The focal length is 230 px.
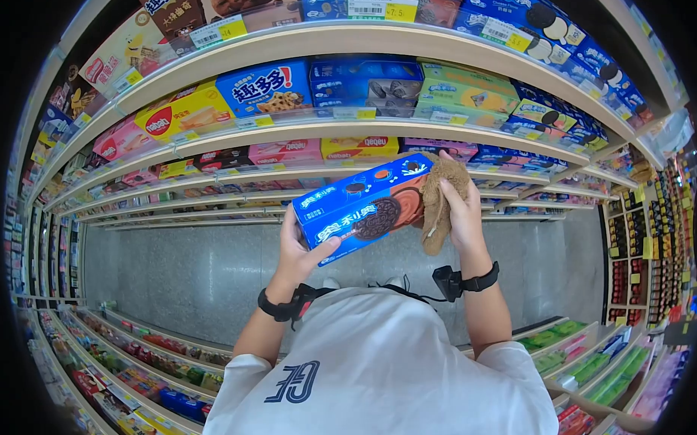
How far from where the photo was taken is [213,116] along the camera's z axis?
383 millimetres

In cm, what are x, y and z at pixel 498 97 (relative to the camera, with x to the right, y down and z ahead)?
(28.2, -23.5, 33.3)

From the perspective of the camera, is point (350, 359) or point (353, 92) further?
point (353, 92)

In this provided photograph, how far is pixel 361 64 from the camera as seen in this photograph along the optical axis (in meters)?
0.328

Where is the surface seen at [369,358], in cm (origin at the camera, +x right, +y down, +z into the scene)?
(2.4, 16.7, 23.9)

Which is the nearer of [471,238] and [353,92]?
[471,238]

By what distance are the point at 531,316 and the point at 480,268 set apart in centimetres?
173.4

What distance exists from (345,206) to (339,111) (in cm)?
21.5

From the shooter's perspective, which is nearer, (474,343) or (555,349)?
(474,343)

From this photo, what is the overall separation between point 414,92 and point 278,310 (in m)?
0.426

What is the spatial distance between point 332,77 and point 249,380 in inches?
18.55

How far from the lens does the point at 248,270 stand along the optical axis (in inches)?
53.18

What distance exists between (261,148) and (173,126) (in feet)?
0.815

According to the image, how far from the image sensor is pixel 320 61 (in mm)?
333

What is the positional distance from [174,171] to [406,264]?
1288 millimetres

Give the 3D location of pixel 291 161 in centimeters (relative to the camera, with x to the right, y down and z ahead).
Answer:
(-15.5, -15.1, 60.6)

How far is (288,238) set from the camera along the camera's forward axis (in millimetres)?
310

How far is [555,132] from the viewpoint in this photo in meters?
0.377

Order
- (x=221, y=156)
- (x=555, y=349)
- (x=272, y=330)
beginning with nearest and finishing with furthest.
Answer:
(x=272, y=330), (x=221, y=156), (x=555, y=349)

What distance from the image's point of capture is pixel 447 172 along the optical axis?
0.946ft

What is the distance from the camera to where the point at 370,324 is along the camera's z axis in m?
0.323

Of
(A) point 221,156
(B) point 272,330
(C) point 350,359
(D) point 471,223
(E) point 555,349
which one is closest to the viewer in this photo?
(C) point 350,359

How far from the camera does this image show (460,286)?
342 mm
